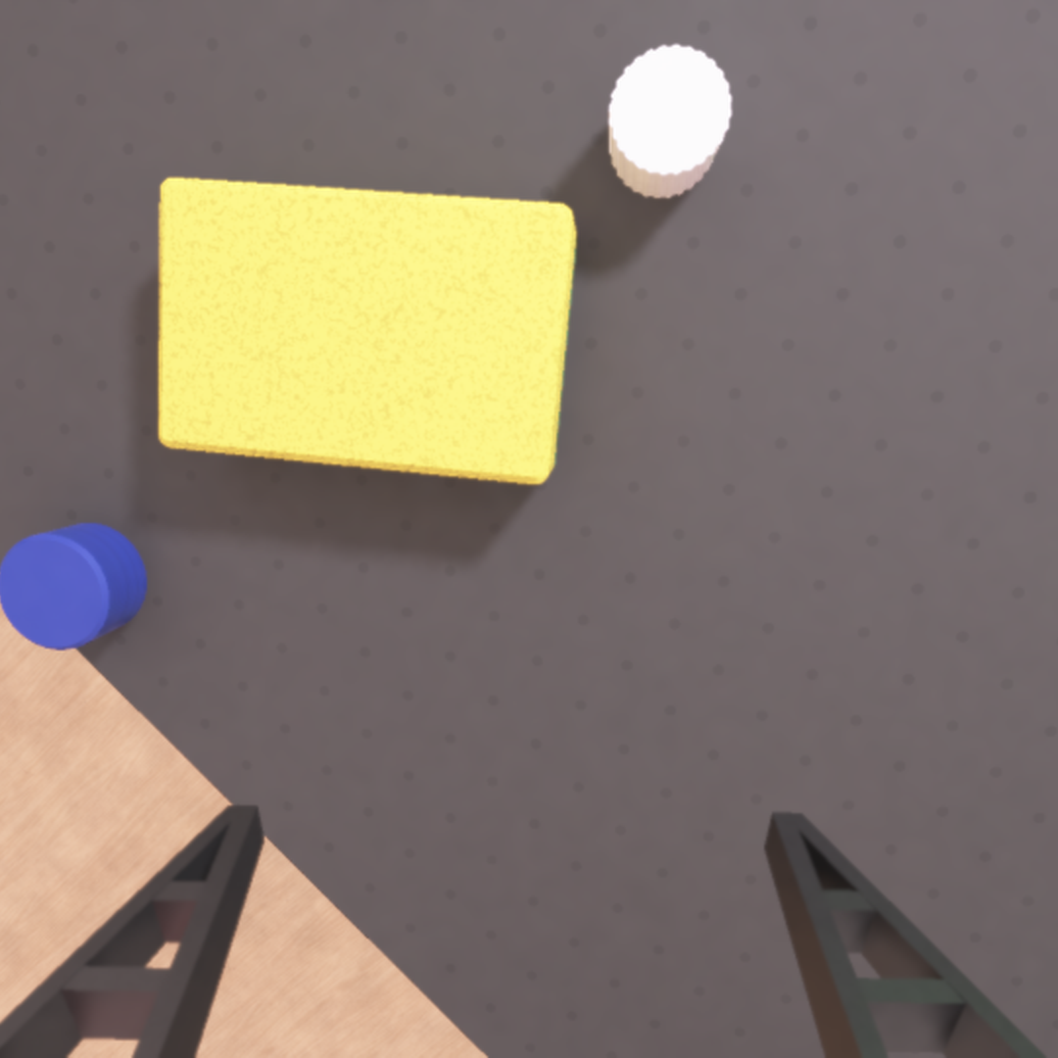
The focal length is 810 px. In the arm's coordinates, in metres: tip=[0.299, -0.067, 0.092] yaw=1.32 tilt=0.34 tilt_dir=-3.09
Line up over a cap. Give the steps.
Cap: pixel (667, 120)
Going straight down, the gripper lands at: (562, 597)
Gap right in the picture ≈ 0.021 m
Gap up in the picture ≈ 0.118 m
Picture right, in the arm's axes = (cos(yaw), sin(yaw)) = (cos(1.32), sin(1.32)) = (0.248, 0.969)
Picture up, in the arm's axes = (-sin(yaw), cos(yaw)) = (-0.969, 0.248)
Move = gap right × picture right + gap up × picture up = 0.021 × (0.248, 0.969) + 0.118 × (-0.969, 0.248) = (-0.109, 0.050) m
Goal = tip + move = (0.299, -0.067) + (-0.109, 0.050) = (0.190, -0.017) m
Distance to move = √((-0.109)² + 0.050²) = 0.120 m
Lined up already (within 0.02 m)? 0.120 ≥ 0.02, so no
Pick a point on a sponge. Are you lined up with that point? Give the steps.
Sponge: pixel (363, 328)
Going straight down, the gripper lands at: (562, 597)
Gap right in the picture ≈ -0.048 m
Gap up in the picture ≈ 0.071 m
Picture right, in the arm's axes = (cos(yaw), sin(yaw)) = (cos(1.32), sin(1.32)) = (0.248, 0.969)
Picture up, in the arm's axes = (-sin(yaw), cos(yaw)) = (-0.969, 0.248)
Move = gap right × picture right + gap up × picture up = -0.048 × (0.248, 0.969) + 0.071 × (-0.969, 0.248) = (-0.081, -0.029) m
Goal = tip + move = (0.299, -0.067) + (-0.081, -0.029) = (0.218, -0.096) m
Distance to move = √((-0.081)² + (-0.029)²) = 0.086 m
Lined up (within 0.02 m)? 0.086 ≥ 0.02, so no
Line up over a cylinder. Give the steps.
Cylinder: pixel (71, 584)
Going straight down, the gripper lands at: (562, 597)
Gap right in the picture ≈ -0.134 m
Gap up in the picture ≈ 0.003 m
Picture right, in the arm's axes = (cos(yaw), sin(yaw)) = (cos(1.32), sin(1.32)) = (0.248, 0.969)
Picture up, in the arm's axes = (-sin(yaw), cos(yaw)) = (-0.969, 0.248)
Move = gap right × picture right + gap up × picture up = -0.134 × (0.248, 0.969) + 0.003 × (-0.969, 0.248) = (-0.036, -0.129) m
Goal = tip + move = (0.299, -0.067) + (-0.036, -0.129) = (0.263, -0.196) m
Distance to move = √((-0.036)² + (-0.129)²) = 0.134 m
Lined up already (within 0.02 m)? 0.134 ≥ 0.02, so no
